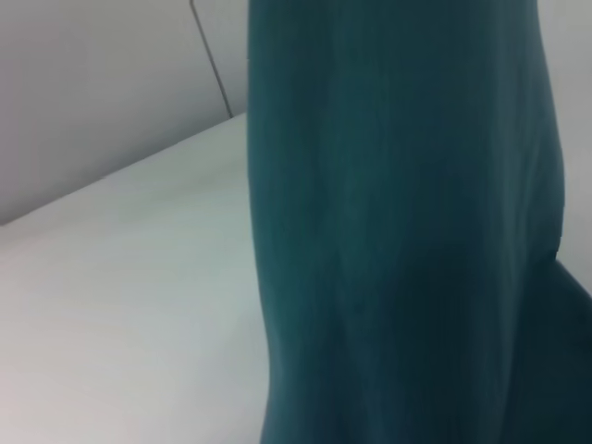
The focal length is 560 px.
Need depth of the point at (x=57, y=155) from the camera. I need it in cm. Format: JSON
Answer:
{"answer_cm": 60.7}
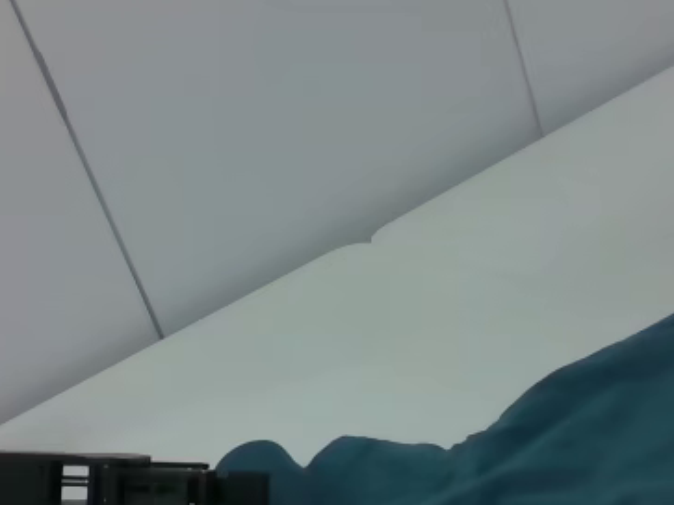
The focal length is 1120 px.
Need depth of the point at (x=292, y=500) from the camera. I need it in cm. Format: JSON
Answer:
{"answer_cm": 53.6}
